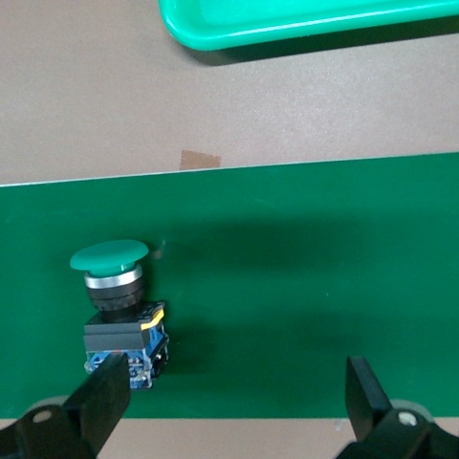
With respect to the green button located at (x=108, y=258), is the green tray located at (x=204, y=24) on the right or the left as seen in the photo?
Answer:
Right
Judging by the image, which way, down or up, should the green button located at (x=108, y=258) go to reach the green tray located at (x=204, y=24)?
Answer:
Up
